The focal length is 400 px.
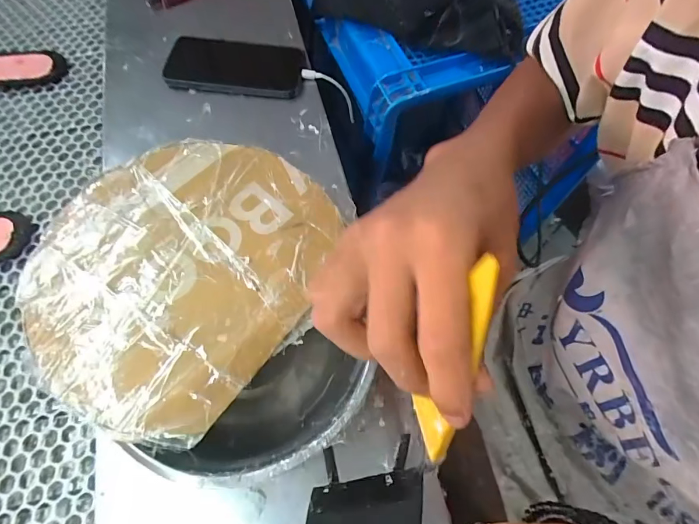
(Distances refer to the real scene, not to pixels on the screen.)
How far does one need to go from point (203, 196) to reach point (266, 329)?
12.3cm

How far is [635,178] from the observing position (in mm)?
245

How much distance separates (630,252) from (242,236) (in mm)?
264

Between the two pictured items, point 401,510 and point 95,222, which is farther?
point 95,222

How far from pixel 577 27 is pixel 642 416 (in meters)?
0.274

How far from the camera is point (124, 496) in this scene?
29.0 cm

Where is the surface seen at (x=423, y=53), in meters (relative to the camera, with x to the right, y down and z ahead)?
(0.094, -0.265, 0.513)

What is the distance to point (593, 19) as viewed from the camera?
0.915 ft

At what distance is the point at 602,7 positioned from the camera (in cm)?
27.2

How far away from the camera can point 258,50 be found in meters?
0.500

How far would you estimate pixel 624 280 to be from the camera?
0.263 metres

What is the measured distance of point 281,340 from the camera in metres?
0.276

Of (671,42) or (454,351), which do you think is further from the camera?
(671,42)

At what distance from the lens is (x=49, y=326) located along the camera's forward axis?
10.64 inches

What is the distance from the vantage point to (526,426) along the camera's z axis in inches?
15.61

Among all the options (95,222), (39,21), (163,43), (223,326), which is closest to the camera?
(223,326)

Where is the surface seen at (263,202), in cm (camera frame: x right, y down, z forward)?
(-6.8, -4.7, 32.0)

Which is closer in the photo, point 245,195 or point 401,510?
point 401,510

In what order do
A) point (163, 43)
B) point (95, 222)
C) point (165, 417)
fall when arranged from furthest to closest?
point (163, 43), point (95, 222), point (165, 417)

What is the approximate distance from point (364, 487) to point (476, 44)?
0.509 metres

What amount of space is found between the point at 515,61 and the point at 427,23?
0.386 feet

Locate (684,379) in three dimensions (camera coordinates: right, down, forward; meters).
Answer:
(0.183, 0.064, 0.220)

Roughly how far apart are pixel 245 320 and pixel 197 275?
2.03 inches
